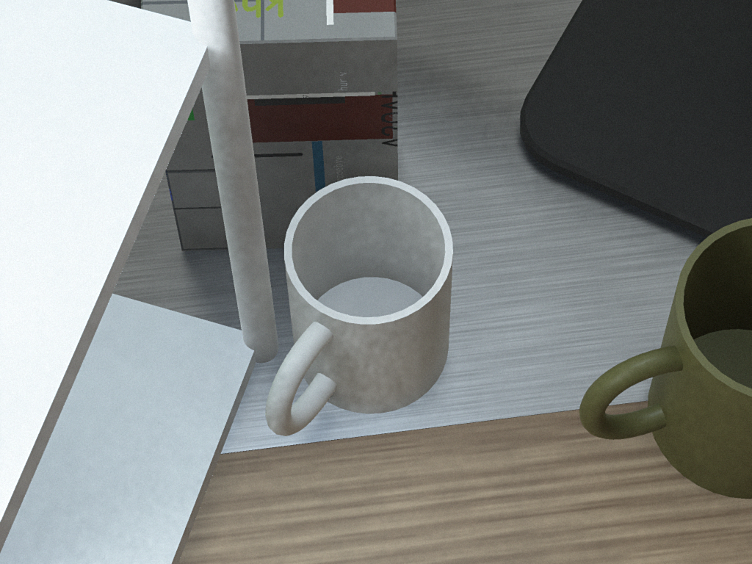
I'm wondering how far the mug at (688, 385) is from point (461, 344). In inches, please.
About 4.7 inches.
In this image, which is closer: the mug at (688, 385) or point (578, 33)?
The mug at (688, 385).
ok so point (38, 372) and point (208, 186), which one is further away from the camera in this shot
Point (208, 186).
